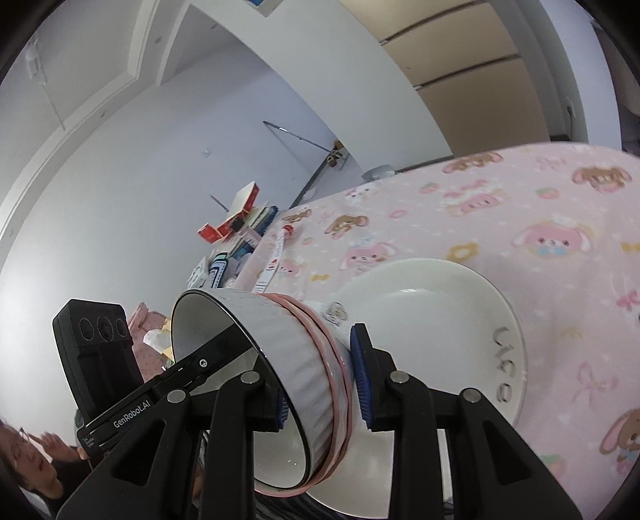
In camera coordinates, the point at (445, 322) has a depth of 18.4 centimetres.
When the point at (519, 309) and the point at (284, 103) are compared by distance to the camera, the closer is the point at (519, 309).
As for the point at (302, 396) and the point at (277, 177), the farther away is the point at (277, 177).
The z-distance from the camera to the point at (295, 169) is 302.6 centimetres.
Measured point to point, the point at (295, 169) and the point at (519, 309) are 319.2 centimetres apart.
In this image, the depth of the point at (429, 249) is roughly 26.0 centimetres.
